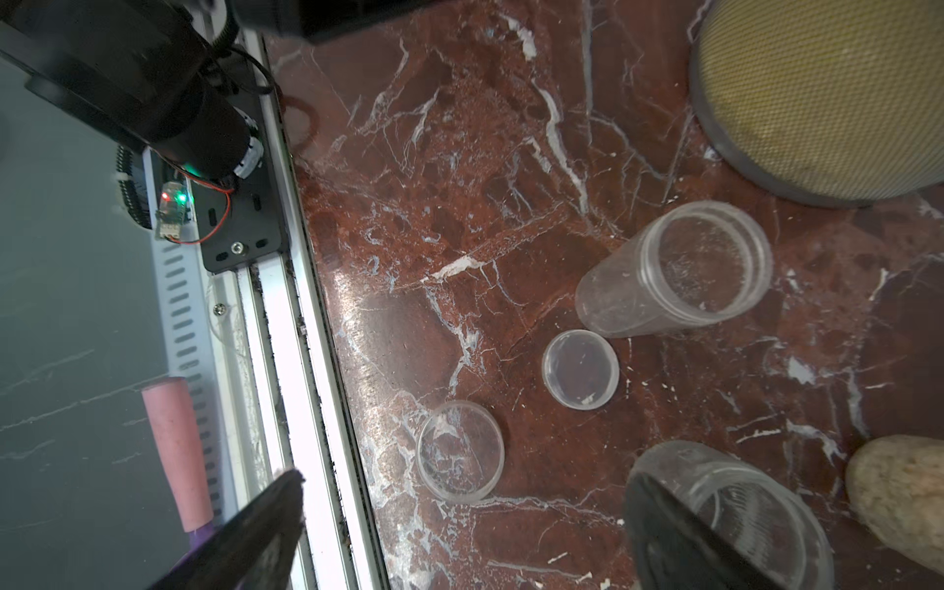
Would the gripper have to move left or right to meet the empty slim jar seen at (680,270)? right
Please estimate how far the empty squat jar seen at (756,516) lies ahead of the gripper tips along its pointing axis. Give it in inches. 2.7 in
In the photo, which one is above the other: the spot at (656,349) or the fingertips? the spot at (656,349)
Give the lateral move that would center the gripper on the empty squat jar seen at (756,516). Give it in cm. 18.6 cm right
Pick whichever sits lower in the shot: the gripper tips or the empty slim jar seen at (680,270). the gripper tips
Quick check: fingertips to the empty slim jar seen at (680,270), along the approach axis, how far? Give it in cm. 8.3 cm
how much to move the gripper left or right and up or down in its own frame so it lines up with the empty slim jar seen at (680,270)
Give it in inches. 4.0 in right / 1.1 in up
